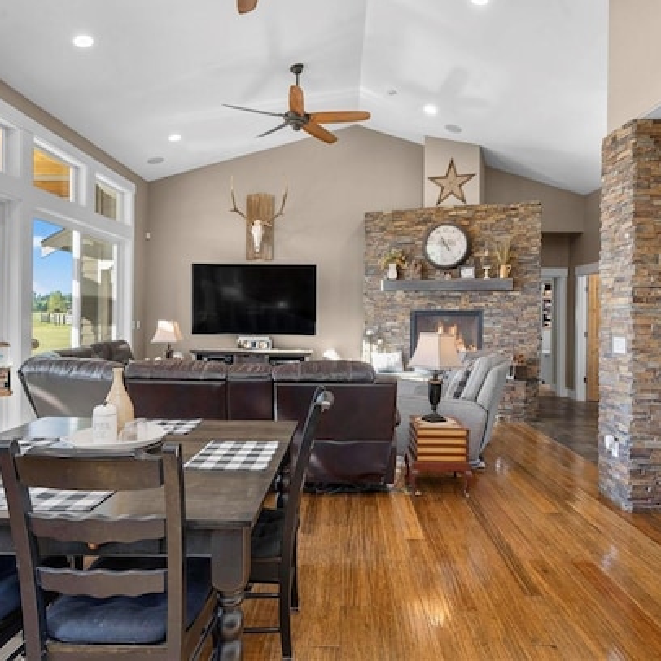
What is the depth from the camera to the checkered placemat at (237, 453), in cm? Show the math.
Opposite edges: (193, 455), (274, 455)
Actual span across the line of sight ≈ 30.8 cm
Span in the image = 274 − 193 = 81 px
Focal length ≈ 530 px
Distance from the camera = focal length × actual span ÷ span in the image = 530 × 30.8 ÷ 81 = 201.5 cm
